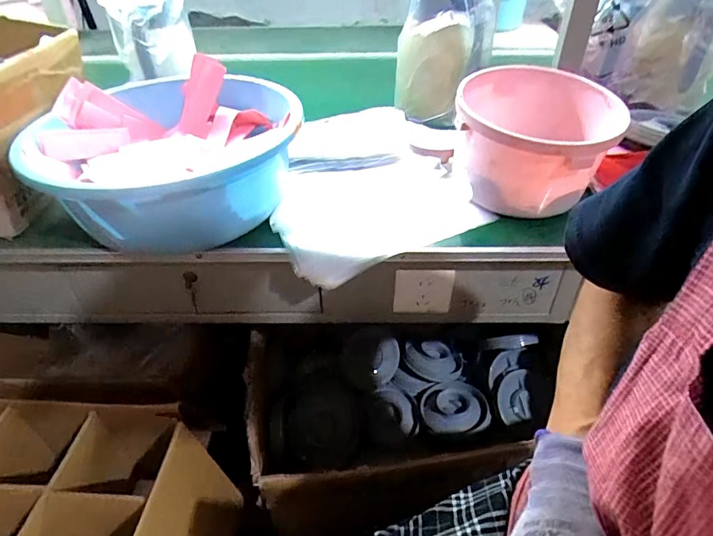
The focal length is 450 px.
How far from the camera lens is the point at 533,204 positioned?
0.611 metres

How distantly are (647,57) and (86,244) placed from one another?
1007mm

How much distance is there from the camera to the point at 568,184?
1.946 ft

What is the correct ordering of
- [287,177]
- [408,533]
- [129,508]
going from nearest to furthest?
[408,533]
[129,508]
[287,177]

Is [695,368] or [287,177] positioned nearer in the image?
[695,368]

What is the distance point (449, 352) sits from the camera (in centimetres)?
100.8

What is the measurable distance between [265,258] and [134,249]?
165 mm

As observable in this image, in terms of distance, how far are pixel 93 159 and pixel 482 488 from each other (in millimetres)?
686

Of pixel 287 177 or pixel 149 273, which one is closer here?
pixel 149 273

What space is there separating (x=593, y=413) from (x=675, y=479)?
0.458 feet

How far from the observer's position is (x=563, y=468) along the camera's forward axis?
0.324 meters

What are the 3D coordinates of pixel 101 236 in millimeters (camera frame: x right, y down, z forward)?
(-321, -39, 561)

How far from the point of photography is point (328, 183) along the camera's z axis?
2.545 ft

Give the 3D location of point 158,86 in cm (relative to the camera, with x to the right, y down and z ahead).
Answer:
(-31.1, -28.4, 69.9)

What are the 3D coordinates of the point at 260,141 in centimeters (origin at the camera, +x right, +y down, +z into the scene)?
(-15.5, -20.4, 72.0)

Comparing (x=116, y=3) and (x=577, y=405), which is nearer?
(x=577, y=405)

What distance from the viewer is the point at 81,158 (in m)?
0.653

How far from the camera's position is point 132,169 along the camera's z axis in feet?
2.312

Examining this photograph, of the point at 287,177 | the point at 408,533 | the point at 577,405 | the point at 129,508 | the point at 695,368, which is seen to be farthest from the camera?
the point at 287,177

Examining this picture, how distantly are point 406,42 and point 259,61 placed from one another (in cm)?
50.5

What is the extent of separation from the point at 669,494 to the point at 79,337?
31.98 inches

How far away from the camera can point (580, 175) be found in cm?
58.1

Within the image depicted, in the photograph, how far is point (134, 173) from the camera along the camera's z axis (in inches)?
27.75
